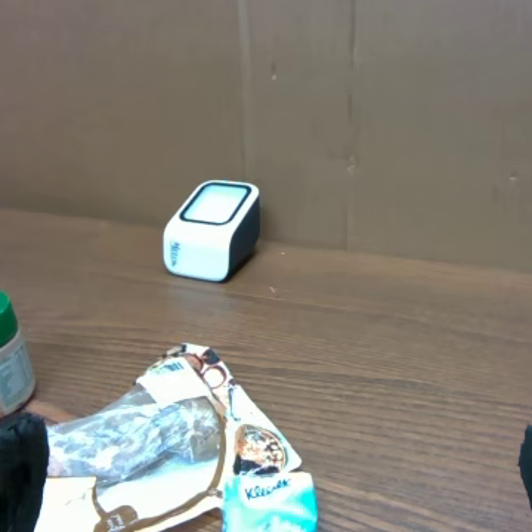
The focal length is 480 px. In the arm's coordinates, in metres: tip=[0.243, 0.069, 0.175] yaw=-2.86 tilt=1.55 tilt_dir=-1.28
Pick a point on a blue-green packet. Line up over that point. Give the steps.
Blue-green packet: at (268, 500)
Spot straight below the gripper: below the picture
Gap right in the picture ≈ -0.017 m
Gap up in the picture ≈ 0.110 m
Picture right, in the arm's axes = (cos(yaw), sin(yaw)) = (cos(-2.86), sin(-2.86)) = (-0.961, -0.278)
Picture up, in the arm's axes = (-sin(yaw), cos(yaw)) = (0.278, -0.961)
Move = gap right · picture right + gap up · picture up = -0.017 · (-0.961, -0.278) + 0.110 · (0.278, -0.961) = (0.047, -0.101) m
Target = tip + move = (0.243, 0.069) + (0.047, -0.101) = (0.290, -0.032) m
Distance to move = √(0.047² + (-0.101)²) = 0.111 m
Lined up already (within 0.02 m)? 0.111 ≥ 0.02, so no
